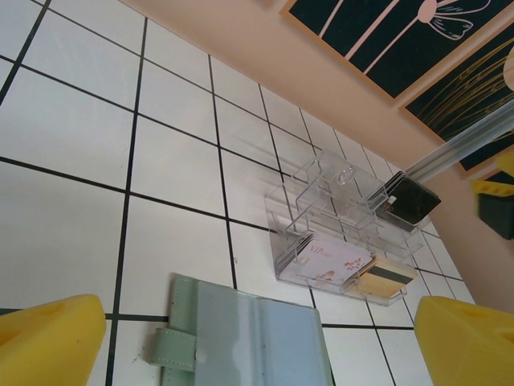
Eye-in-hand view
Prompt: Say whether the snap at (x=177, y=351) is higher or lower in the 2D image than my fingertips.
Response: Lower

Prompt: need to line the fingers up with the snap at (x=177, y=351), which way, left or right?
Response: Left

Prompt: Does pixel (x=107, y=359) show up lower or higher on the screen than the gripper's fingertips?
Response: Lower

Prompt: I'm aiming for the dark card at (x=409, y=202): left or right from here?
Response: Right

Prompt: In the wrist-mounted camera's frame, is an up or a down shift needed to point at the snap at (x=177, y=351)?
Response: Down

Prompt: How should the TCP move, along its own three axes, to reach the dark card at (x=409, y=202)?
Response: Right: 18.3 cm, down: 10.5 cm and forward: 26.9 cm

